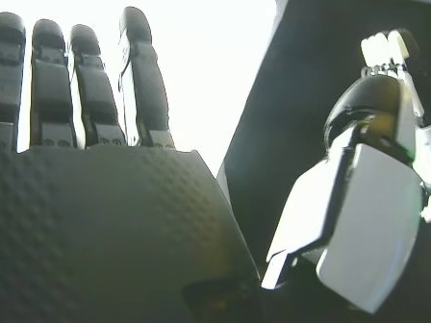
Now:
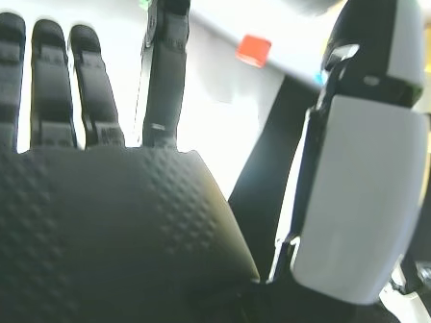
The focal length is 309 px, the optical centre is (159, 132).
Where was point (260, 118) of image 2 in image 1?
[277, 2]
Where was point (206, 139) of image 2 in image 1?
[221, 23]
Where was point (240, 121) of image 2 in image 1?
[256, 5]
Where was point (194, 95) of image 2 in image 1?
out of view
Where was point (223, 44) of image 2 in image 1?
out of view
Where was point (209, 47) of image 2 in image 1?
out of view
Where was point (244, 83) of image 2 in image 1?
out of view
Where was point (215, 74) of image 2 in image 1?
out of view
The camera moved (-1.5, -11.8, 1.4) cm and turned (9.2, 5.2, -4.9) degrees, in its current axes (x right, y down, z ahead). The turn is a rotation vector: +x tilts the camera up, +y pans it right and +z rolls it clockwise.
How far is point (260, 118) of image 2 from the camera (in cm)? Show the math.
Match in image 1: (277, 2)
Lens distortion: small
Without the rotation = (277, 2) rotated by (-9.2, -5.2, 4.9) degrees = (249, 68)
Disparity in y = 68 - 118 = -50 px
Pixels from centre = 68 - 132 = -64 px
Depth = (focal length * move down - pixels from centre * move ahead) / disparity = (309 * (-11.8) - (-64) * 1.4) / (-50) = (-3646.2 - (-89.6)) / (-50) = -3556.6 / (-50) = 71.1 cm
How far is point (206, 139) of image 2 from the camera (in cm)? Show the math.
Match in image 1: (221, 23)
Lens distortion: small
Without the rotation = (221, 23) rotated by (-9.2, -5.2, 4.9) degrees = (197, 81)
Disparity in y = 81 - 139 = -58 px
Pixels from centre = 81 - 132 = -51 px
Depth = (focal length * move down - pixels from centre * move ahead) / disparity = (309 * (-11.8) - (-51) * 1.4) / (-58) = (-3646.2 - (-71.4)) / (-58) = -3574.8 / (-58) = 61.6 cm
